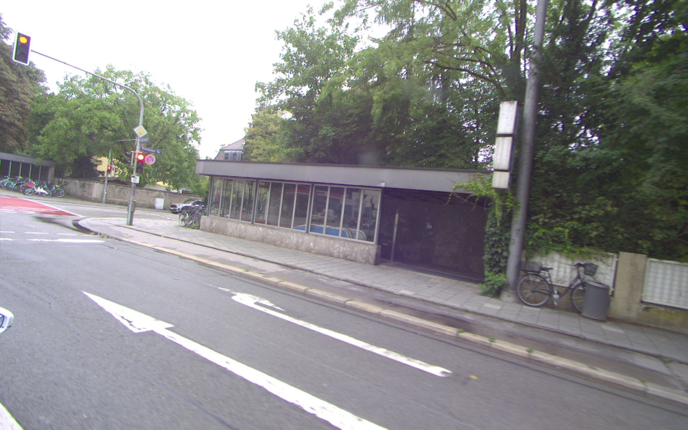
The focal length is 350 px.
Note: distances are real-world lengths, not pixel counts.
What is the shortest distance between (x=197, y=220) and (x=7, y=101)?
44110 millimetres

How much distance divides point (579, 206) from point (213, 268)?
8.65 meters

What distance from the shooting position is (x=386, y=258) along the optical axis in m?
13.8

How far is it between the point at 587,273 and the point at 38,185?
1536 inches

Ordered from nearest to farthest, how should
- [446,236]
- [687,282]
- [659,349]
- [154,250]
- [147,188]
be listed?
[659,349] < [687,282] < [154,250] < [446,236] < [147,188]

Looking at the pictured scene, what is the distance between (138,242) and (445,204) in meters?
11.0

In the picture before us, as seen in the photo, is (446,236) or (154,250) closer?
(154,250)

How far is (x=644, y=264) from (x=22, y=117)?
59709mm

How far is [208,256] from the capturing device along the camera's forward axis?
9.76 meters

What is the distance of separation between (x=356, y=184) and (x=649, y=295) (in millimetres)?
7619

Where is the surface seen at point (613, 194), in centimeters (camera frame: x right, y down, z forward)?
(582, -64, 768)

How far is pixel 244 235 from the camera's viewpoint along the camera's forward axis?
47.6ft

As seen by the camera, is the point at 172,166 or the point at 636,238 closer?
the point at 636,238

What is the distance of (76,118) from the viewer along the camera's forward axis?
28618mm

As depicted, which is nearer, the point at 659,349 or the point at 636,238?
the point at 659,349

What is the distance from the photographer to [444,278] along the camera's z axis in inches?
408

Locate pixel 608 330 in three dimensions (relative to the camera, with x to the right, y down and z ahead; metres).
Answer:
(4.95, 1.92, 6.64)

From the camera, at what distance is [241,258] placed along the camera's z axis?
33.3ft

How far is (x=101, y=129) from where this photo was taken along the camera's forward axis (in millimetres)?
33584

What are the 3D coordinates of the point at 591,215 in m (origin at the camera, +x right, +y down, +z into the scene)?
(5.62, -0.20, 8.10)

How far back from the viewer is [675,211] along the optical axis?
23.9 ft

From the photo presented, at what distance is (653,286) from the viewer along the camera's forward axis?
24.8 ft

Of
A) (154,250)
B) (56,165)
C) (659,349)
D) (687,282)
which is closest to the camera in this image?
(659,349)
